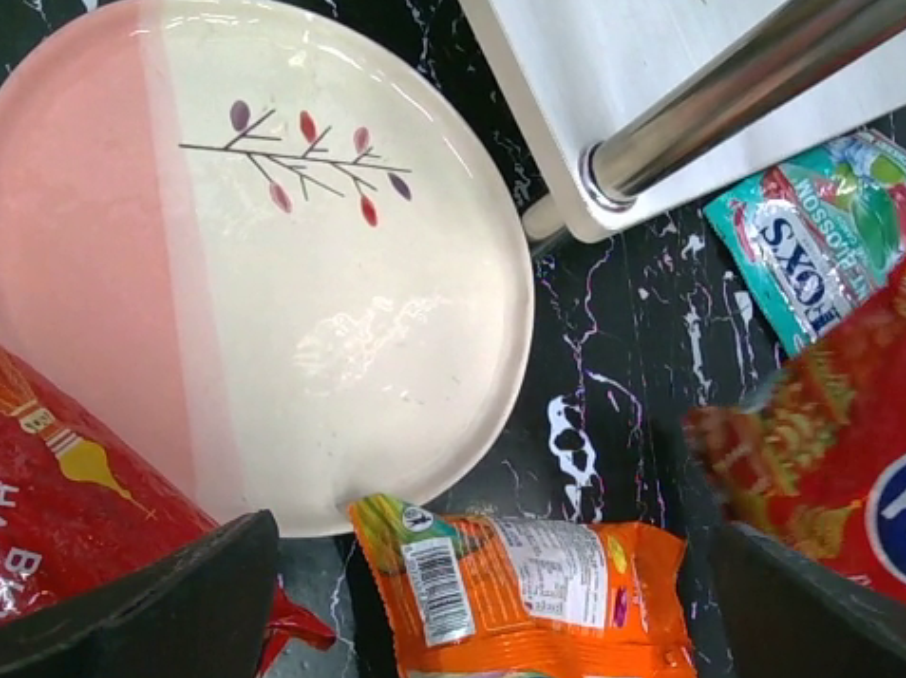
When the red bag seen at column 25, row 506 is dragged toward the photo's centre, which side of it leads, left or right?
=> right
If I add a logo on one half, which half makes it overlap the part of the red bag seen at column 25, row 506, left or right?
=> left
